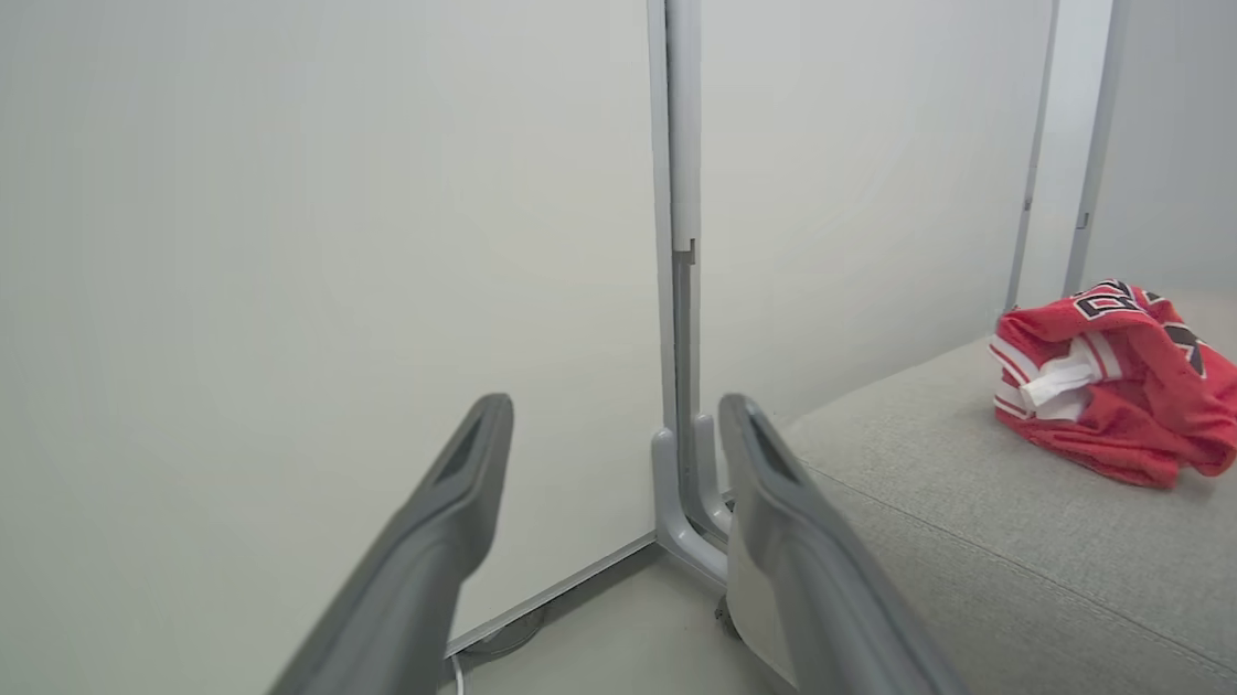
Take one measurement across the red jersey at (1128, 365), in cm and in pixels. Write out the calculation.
Real size ≈ 14.2 cm
Endpoints: (1083, 466), (1160, 296)
Apparent size = √((1160 - 1083)² + (466 - 296)²) = 187 px
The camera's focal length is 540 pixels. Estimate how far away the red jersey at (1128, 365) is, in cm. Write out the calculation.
Depth = focal length × real size / apparent size = 540 × 14.2 / 187 = 41.0 cm
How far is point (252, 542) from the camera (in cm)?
49.8
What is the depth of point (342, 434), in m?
0.52
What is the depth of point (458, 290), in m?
0.56
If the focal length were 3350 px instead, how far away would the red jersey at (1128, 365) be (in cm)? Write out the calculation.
Depth = focal length × real size / apparent size = 3350 × 14.2 / 187 = 254.4 cm
